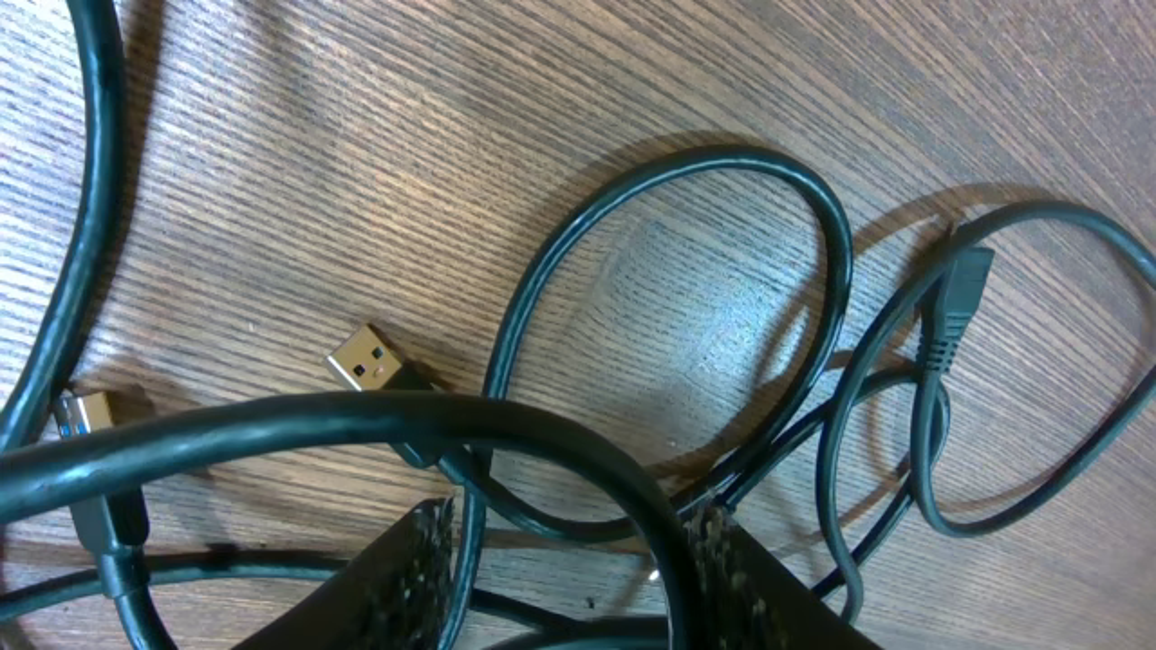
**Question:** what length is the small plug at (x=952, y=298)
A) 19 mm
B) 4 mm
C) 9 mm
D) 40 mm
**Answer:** D

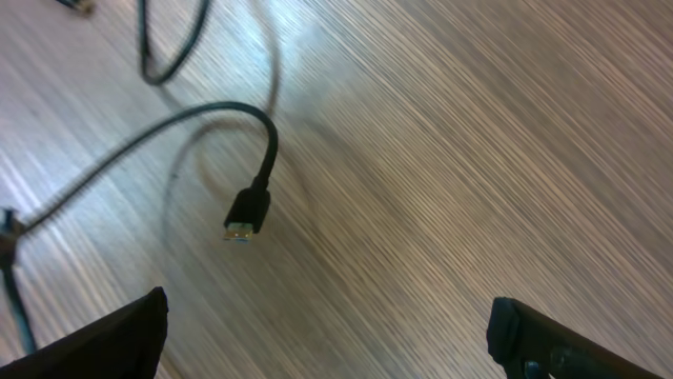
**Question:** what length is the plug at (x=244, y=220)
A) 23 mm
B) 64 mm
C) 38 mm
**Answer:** C

